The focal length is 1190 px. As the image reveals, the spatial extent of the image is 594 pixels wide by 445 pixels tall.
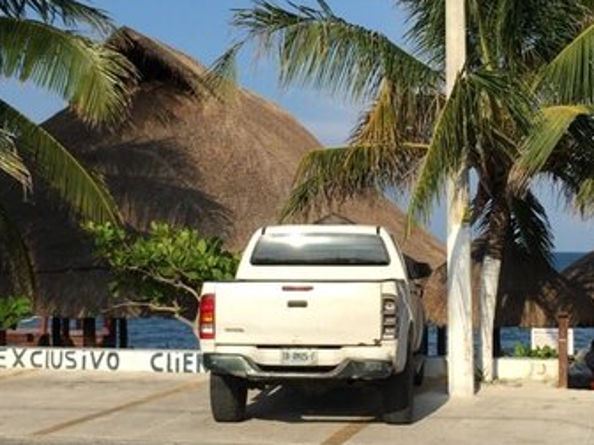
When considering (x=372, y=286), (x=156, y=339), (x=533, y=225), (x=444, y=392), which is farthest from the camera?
(x=156, y=339)

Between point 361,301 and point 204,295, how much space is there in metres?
1.47

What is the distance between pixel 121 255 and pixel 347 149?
3317mm

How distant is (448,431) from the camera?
11195 millimetres

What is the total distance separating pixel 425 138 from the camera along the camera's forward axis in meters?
15.5

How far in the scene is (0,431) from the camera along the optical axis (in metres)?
11.4

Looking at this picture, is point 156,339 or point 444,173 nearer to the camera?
point 444,173

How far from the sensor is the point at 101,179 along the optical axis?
58.6 ft

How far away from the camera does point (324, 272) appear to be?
12.0 metres

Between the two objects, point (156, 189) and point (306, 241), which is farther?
point (156, 189)

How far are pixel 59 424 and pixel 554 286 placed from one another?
8373 mm

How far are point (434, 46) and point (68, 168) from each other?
529 centimetres

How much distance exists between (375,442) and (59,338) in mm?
11248

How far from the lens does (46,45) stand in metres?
15.8

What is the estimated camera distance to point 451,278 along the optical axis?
12988 millimetres

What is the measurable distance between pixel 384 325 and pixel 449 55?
3.48 metres

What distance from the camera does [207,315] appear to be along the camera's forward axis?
36.2 feet

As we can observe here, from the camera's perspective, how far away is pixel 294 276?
12.0 m

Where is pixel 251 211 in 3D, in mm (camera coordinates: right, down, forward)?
(-731, -189, 19429)

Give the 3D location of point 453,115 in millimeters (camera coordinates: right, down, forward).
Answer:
(1591, -1087, 12029)

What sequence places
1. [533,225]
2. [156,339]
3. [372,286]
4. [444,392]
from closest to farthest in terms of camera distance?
[372,286] → [444,392] → [533,225] → [156,339]

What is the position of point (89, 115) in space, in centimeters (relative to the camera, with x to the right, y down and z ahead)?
(-281, -145, 1620)

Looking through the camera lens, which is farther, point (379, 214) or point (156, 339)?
point (156, 339)
